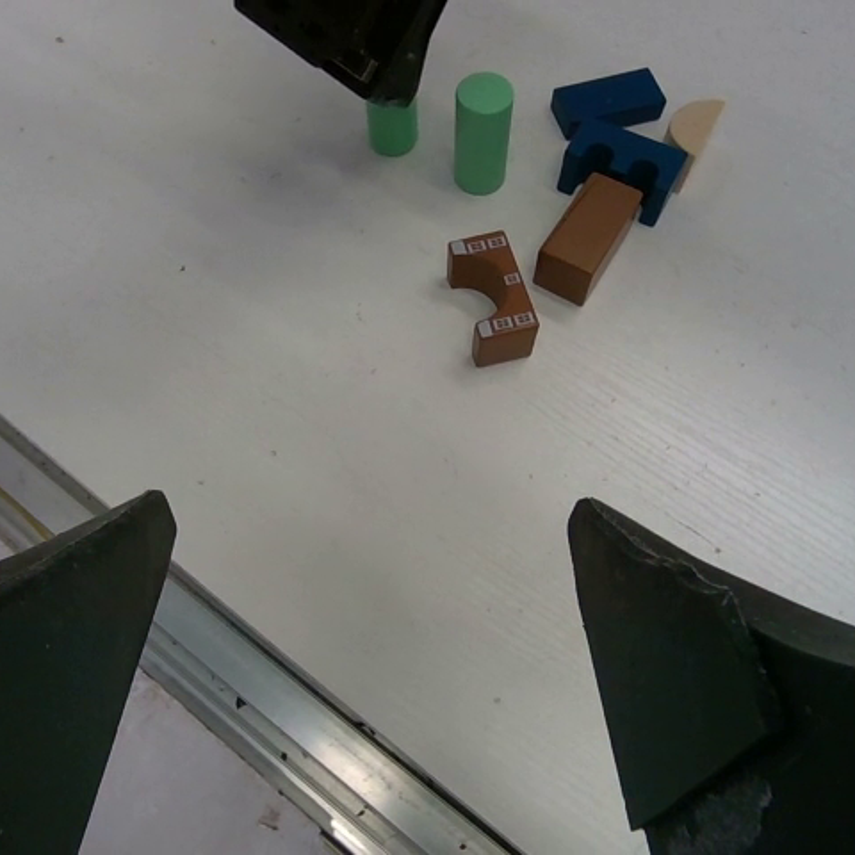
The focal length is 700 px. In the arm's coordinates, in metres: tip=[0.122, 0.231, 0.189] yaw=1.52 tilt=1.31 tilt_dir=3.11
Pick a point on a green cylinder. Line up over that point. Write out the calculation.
Green cylinder: pixel (487, 97)
Where the gripper would land: (411, 638)
Offset right in the picture ≈ 0.041 m
Offset up in the picture ≈ 0.253 m
Picture right, in the arm's axes = (cos(yaw), sin(yaw)) = (cos(1.52), sin(1.52)) = (0.051, 0.999)
Picture up, in the arm's axes = (-sin(yaw), cos(yaw)) = (-0.999, 0.051)
Move = offset right × picture right + offset up × picture up = 0.041 × (0.051, 0.999) + 0.253 × (-0.999, 0.051) = (-0.251, 0.054) m
Goal = tip + move = (0.122, 0.231) + (-0.251, 0.054) = (-0.129, 0.285) m
Length of the move = √((-0.251)² + 0.054²) = 0.257 m
Already lined up (within 0.02 m)? 0.257 ≥ 0.02, so no
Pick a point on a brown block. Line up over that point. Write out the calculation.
Brown block: pixel (481, 262)
Where the gripper would land: (411, 638)
Offset right in the picture ≈ 0.037 m
Offset up in the picture ≈ 0.180 m
Picture right, in the arm's axes = (cos(yaw), sin(yaw)) = (cos(1.52), sin(1.52)) = (0.051, 0.999)
Picture up, in the arm's axes = (-sin(yaw), cos(yaw)) = (-0.999, 0.051)
Move = offset right × picture right + offset up × picture up = 0.037 × (0.051, 0.999) + 0.180 × (-0.999, 0.051) = (-0.178, 0.046) m
Goal = tip + move = (0.122, 0.231) + (-0.178, 0.046) = (-0.056, 0.277) m
Length of the move = √((-0.178)² + 0.046²) = 0.184 m
Already lined up (within 0.02 m)? 0.184 ≥ 0.02, so no
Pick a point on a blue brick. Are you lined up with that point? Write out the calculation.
Blue brick: pixel (629, 98)
Where the gripper would land: (411, 638)
Offset right in the picture ≈ 0.128 m
Offset up in the picture ≈ 0.301 m
Picture right, in the arm's axes = (cos(yaw), sin(yaw)) = (cos(1.52), sin(1.52)) = (0.051, 0.999)
Picture up, in the arm's axes = (-sin(yaw), cos(yaw)) = (-0.999, 0.051)
Move = offset right × picture right + offset up × picture up = 0.128 × (0.051, 0.999) + 0.301 × (-0.999, 0.051) = (-0.294, 0.143) m
Goal = tip + move = (0.122, 0.231) + (-0.294, 0.143) = (-0.172, 0.374) m
Length of the move = √((-0.294)² + 0.143²) = 0.327 m
Lined up (within 0.02 m)? 0.327 ≥ 0.02, so no
